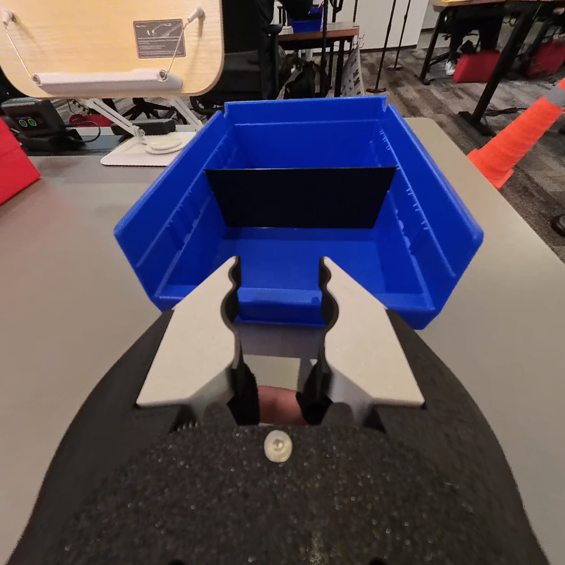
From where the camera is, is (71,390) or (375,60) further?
(375,60)

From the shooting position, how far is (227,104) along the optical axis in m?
0.318

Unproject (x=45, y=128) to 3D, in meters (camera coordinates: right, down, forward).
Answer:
(-0.499, -0.324, 0.499)

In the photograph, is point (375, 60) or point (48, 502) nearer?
point (48, 502)

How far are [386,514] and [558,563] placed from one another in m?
0.173

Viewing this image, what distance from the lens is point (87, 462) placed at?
0.166 feet

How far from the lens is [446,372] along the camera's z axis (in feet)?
0.225

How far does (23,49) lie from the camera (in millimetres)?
344

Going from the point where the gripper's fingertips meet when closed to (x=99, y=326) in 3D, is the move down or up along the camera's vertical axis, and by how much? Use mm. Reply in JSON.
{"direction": "down", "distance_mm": 57}

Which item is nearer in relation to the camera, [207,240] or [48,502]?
[48,502]

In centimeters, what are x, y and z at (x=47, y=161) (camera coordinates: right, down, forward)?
(-48.5, -24.9, 48.9)

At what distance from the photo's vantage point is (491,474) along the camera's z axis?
0.159ft

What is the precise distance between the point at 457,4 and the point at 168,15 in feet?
13.019

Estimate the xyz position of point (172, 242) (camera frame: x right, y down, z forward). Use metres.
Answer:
(-0.091, -0.033, 0.197)

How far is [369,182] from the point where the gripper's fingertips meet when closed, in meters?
0.153

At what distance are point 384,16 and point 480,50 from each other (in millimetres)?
2145

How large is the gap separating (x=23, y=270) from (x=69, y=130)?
0.446 metres

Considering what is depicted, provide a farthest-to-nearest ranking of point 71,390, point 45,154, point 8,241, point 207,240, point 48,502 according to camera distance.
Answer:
1. point 45,154
2. point 8,241
3. point 207,240
4. point 71,390
5. point 48,502

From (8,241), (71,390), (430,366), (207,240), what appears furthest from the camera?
(8,241)

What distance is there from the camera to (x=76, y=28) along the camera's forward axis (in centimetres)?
32.9

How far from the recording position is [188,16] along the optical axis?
299 mm

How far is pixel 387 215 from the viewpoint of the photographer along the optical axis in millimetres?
246

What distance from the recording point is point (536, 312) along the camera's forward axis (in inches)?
8.15

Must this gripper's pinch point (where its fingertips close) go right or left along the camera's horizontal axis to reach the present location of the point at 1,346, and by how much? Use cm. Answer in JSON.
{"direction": "left", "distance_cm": 25.4}

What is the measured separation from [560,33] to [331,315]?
5949 mm

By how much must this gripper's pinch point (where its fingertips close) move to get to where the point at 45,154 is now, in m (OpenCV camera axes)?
(-0.515, -0.263, 0.364)

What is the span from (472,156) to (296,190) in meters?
1.906
